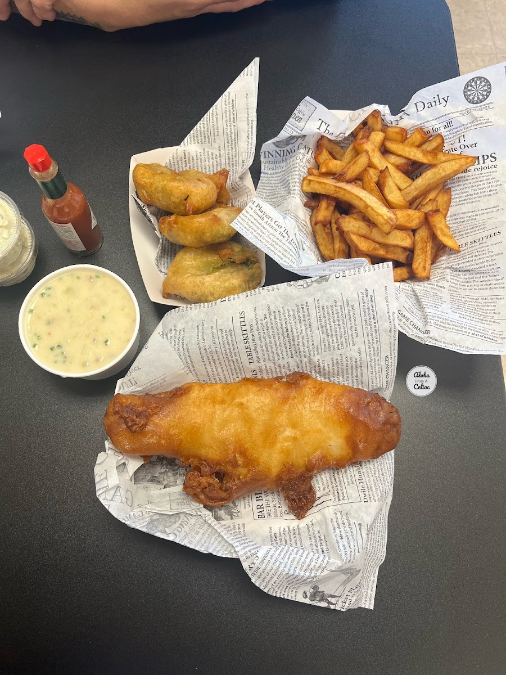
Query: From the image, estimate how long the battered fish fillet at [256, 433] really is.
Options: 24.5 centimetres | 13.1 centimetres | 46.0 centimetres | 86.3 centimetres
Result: 24.5 centimetres
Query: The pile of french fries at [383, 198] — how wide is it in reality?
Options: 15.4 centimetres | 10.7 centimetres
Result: 15.4 centimetres
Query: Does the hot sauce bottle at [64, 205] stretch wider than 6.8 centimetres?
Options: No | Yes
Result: No
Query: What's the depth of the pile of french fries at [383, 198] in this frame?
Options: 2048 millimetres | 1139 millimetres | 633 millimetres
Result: 633 millimetres
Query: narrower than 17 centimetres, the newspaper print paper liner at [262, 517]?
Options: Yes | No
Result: No
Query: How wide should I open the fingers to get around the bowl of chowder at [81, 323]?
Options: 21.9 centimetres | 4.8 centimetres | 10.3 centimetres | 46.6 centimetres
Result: 10.3 centimetres
